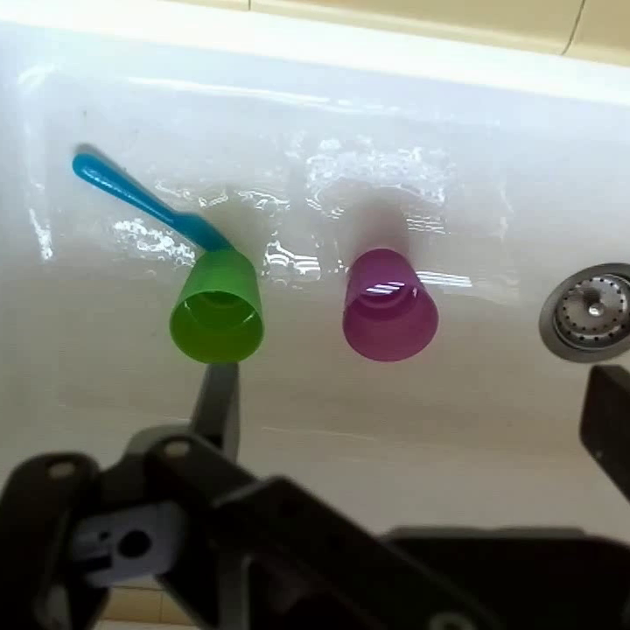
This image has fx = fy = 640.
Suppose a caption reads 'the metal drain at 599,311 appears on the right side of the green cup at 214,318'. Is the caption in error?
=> no
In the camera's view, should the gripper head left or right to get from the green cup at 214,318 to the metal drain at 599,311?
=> right
